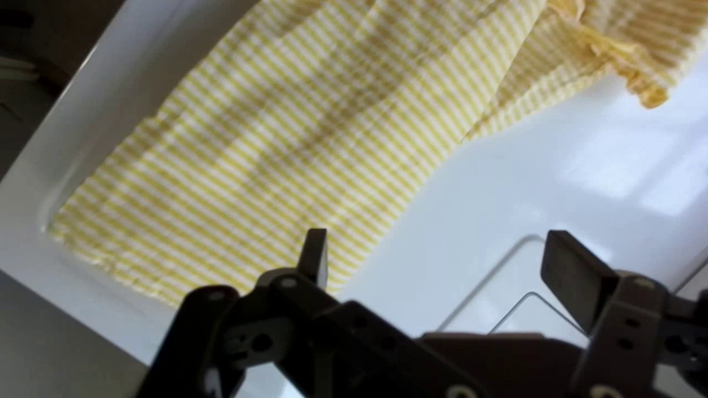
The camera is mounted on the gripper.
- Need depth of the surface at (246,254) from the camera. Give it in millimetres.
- 325 millimeters.
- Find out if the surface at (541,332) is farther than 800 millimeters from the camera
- No.
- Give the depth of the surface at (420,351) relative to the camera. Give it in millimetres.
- 80 millimeters.
